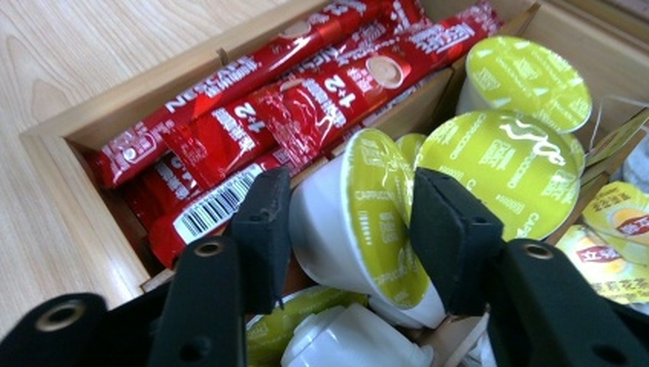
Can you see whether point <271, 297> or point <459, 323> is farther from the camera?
point <459, 323>
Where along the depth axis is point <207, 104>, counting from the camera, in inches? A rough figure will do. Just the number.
5
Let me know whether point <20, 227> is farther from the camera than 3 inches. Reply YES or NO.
YES
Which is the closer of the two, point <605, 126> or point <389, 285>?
point <389, 285>
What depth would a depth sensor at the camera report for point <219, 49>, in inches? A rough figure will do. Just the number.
6
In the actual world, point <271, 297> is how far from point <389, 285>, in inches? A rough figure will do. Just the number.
1
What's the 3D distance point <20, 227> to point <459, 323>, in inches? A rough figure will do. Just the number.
9
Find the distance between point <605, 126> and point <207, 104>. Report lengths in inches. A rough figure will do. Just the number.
7
